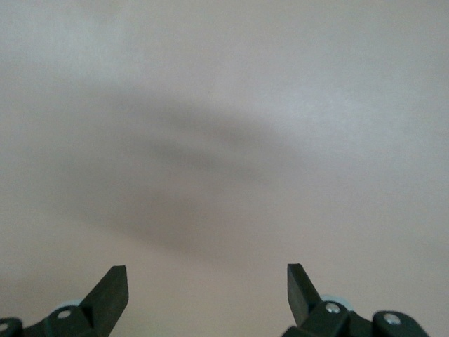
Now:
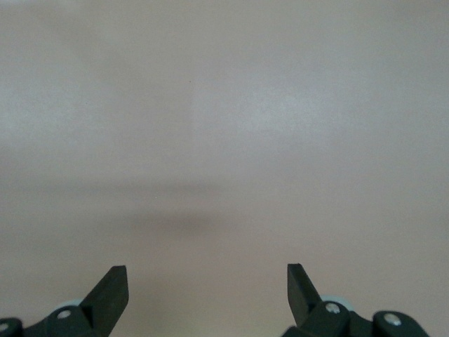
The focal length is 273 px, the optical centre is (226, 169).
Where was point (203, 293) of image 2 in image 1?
[165, 309]
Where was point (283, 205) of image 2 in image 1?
[271, 255]
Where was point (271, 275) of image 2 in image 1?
[237, 317]
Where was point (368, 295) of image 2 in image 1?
out of view
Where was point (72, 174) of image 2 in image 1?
[64, 155]
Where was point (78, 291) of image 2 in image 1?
[49, 267]
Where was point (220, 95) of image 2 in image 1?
[236, 118]
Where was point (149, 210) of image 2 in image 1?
[132, 215]
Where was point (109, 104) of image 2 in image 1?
[115, 93]
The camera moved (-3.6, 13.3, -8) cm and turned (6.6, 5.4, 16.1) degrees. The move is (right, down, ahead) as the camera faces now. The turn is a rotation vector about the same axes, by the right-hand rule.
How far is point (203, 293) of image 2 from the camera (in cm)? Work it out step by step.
Same point in image 1: (165, 309)
Lens distortion: small
Without the rotation = (165, 309) rotated by (-6.6, -5.4, -16.1) degrees = (182, 371)
Disparity in y = 371 − 293 = 78 px
Pixels from centre = 371 − 169 = 202 px
Depth = (focal length × move down − pixels from centre × move ahead) / disparity = (273 × 13.3 − 202 × (-8)) / 78 = (3630.9 − (-1616)) / 78 = 5246.9 / 78 = 67.3 cm
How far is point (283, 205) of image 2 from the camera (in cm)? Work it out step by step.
Same point in image 1: (271, 255)
Lens distortion: small
Without the rotation = (271, 255) rotated by (-6.6, -5.4, -16.1) degrees = (274, 276)
Disparity in y = 276 − 205 = 71 px
Pixels from centre = 276 − 169 = 107 px
Depth = (focal length × move down − pixels from centre × move ahead) / disparity = (273 × 13.3 − 107 × (-8)) / 71 = (3630.9 − (-856)) / 71 = 4486.9 / 71 = 63.2 cm
